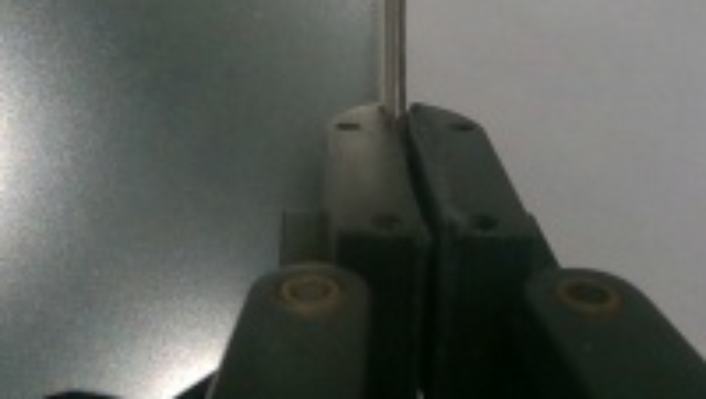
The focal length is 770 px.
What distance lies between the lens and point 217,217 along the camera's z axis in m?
0.099

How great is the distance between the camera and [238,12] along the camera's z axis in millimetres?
98

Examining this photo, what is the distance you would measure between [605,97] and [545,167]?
0.085ft

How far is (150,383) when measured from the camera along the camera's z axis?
9.7 cm

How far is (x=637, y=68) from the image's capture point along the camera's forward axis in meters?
0.205

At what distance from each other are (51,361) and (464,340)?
0.054m

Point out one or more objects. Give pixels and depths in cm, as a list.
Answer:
- case (125,47): 9.9 cm

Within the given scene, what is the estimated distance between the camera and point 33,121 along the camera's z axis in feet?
0.322

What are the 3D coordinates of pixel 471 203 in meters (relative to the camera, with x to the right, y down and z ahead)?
(0.012, 0.000, 0.078)

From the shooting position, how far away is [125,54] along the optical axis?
99mm

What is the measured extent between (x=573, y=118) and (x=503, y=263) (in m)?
0.138

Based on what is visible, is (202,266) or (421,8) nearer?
(202,266)

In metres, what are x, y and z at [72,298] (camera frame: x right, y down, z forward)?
(-0.036, 0.012, 0.098)

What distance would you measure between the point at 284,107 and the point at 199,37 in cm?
1.5

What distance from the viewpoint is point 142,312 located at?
9.8 cm

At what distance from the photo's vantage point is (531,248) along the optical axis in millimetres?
74

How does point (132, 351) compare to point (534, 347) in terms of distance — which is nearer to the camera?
point (534, 347)

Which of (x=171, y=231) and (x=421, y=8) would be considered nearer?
(x=171, y=231)
